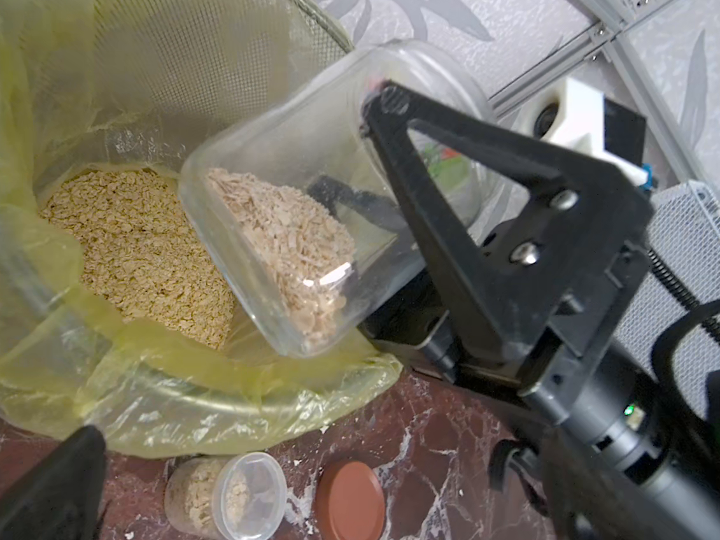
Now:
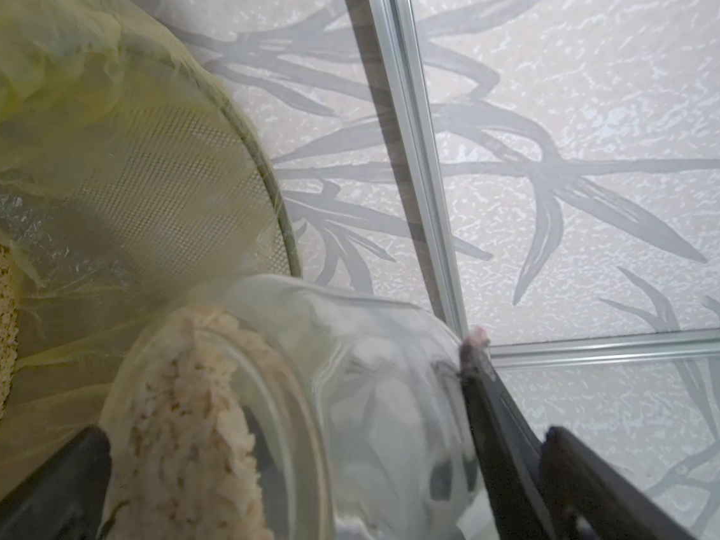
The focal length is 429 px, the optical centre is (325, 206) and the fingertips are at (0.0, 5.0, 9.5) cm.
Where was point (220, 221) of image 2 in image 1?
[255, 44]
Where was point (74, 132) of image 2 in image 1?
[96, 51]
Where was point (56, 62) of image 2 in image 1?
out of view
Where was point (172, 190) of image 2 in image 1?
[207, 47]
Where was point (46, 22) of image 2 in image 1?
out of view
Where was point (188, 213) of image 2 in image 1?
[231, 57]
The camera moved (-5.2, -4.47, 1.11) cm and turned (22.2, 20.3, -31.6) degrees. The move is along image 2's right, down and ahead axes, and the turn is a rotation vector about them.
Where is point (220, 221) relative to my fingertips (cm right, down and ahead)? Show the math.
Match in image 1: (255, 44)
Lens distortion: small, but non-square pixels can throw off triangulation
Depth ≈ 30.5 cm
Right of the camera = (x − centre x) × depth ÷ focal length = (220 − 325) × 30.5 ÷ 429 = -7.5 cm
Down from the camera = (y − centre y) × depth ÷ focal length = (221 − 206) × 30.5 ÷ 429 = 1.1 cm
From the fingertips = (right, down, depth) − fingertips = (-7.5, 1.1, 30.5) − (0.0, 5.0, 9.5) = (-7.5, -3.9, 21.0) cm
Between the fingers? no
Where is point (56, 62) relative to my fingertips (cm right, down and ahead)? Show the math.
Match in image 1: out of view, so can't triangulate
Depth ≈ 14.0 cm
Right of the camera ≈ -8.8 cm
Down from the camera ≈ -4.4 cm
From the fingertips = (right, down, depth) − fingertips = (-8.8, -4.4, 14.0) − (0.0, 5.0, 9.5) = (-8.8, -9.4, 4.5) cm
Between the fingers? no
